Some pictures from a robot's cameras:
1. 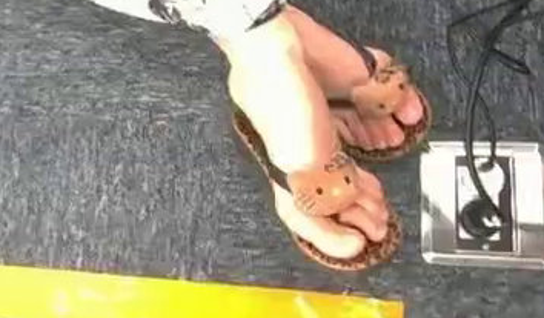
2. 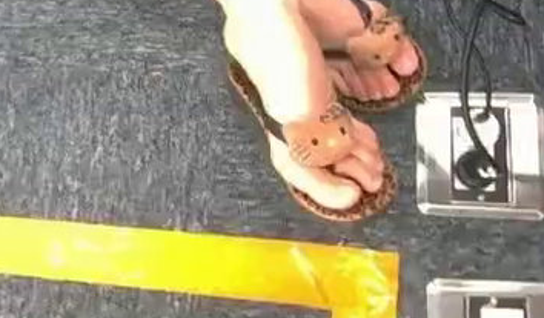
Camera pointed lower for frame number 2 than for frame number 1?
Yes
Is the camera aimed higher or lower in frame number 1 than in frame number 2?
Higher
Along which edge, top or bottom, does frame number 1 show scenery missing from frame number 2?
Top
